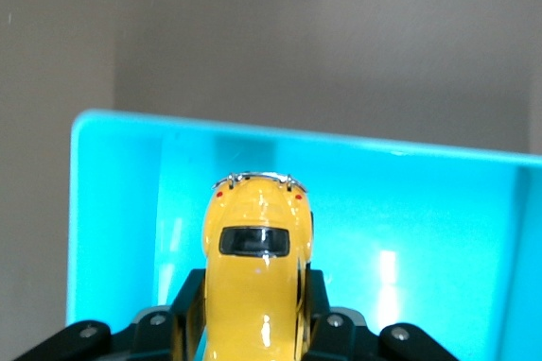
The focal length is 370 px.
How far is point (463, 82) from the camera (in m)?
0.281
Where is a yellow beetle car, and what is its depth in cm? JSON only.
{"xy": [257, 222], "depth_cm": 13.3}
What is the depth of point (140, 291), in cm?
30.2
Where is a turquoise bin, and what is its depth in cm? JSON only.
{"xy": [455, 242], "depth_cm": 29.1}
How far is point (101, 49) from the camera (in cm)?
30.6
